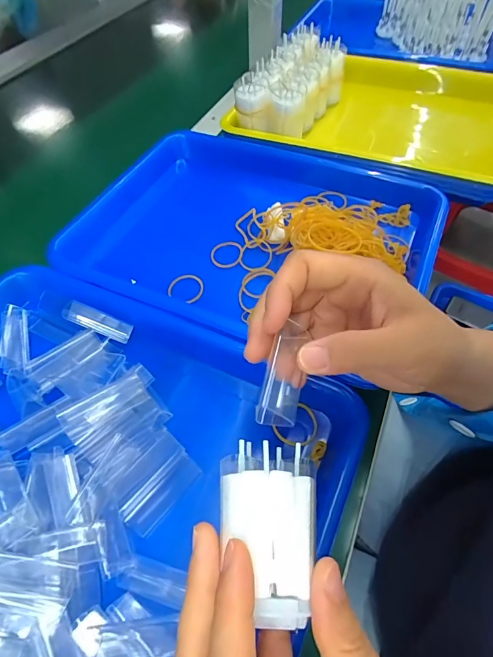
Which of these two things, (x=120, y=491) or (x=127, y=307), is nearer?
(x=120, y=491)

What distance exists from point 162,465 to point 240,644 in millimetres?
145

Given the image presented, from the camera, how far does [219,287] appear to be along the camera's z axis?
35.0 centimetres

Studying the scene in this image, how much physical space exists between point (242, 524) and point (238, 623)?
0.035 m

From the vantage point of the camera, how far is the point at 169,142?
1.459 feet

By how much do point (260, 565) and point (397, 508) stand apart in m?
0.283

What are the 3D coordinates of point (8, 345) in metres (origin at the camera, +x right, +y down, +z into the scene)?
(-0.194, 0.014, 0.308)

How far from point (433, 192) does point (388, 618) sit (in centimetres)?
38.6

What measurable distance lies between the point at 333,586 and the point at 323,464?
116mm

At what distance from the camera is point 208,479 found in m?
0.258

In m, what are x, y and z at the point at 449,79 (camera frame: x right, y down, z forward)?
(0.274, -0.337, 0.510)

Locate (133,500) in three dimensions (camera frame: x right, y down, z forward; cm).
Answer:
(-7.3, 11.1, 24.3)

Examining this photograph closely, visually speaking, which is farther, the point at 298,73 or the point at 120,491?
the point at 298,73

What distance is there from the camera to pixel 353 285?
0.201 meters

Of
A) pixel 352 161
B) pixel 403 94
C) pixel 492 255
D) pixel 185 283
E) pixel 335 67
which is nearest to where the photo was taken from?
pixel 185 283

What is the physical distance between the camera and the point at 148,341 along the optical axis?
1.040 feet

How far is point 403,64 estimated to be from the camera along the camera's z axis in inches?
21.10

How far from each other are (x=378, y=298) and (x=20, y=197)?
4.544 ft

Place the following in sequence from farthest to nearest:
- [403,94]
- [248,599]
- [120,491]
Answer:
[403,94], [120,491], [248,599]

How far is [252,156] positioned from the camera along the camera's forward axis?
430 mm

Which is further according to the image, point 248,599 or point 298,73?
point 298,73

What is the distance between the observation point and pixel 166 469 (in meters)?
0.257

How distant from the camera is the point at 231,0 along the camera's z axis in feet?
6.766
